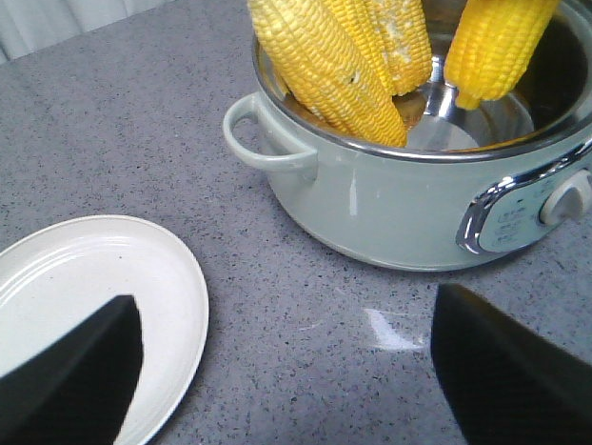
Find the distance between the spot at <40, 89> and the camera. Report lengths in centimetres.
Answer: 54.1
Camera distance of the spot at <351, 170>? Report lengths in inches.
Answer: 10.8
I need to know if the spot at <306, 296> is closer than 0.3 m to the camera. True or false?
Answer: False
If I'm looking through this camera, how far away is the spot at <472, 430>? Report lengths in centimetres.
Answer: 10.6
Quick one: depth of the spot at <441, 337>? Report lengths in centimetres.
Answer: 11.9
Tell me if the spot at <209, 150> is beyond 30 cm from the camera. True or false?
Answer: True
